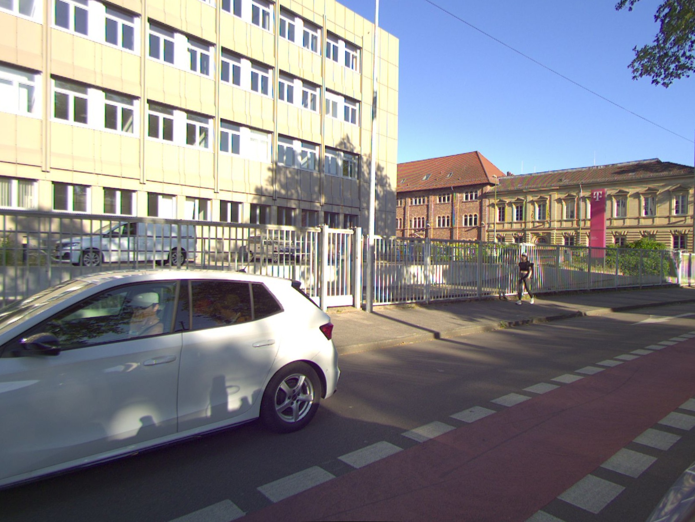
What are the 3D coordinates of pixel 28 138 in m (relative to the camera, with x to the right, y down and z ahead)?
(-15.90, -5.84, 21.66)

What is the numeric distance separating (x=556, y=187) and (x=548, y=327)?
163ft

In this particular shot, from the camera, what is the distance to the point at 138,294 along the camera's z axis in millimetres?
3434

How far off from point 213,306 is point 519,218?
193 feet

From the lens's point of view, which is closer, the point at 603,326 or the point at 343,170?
the point at 603,326

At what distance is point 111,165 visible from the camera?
24215 mm

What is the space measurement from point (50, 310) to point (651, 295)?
67.0 ft

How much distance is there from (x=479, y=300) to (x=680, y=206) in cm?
4447

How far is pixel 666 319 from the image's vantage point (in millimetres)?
11210

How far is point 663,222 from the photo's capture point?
45725 millimetres

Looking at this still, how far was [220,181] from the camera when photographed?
2889 centimetres

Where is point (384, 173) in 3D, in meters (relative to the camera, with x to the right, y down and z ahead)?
(3.49, -8.01, 40.87)

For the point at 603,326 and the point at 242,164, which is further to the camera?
the point at 242,164

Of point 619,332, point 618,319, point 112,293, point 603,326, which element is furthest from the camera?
point 618,319

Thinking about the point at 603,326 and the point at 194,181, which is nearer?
the point at 603,326

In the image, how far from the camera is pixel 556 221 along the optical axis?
53.6 m

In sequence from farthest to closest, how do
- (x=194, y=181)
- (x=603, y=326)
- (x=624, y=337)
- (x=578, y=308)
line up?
(x=194, y=181), (x=578, y=308), (x=603, y=326), (x=624, y=337)

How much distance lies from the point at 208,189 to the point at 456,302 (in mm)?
20566

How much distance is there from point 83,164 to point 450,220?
50657 millimetres

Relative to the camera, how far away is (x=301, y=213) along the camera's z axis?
3388 centimetres

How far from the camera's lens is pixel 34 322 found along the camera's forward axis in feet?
9.08

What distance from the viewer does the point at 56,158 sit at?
22.4 metres

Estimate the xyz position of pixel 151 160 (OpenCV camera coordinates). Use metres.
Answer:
(-11.72, -5.77, 25.85)
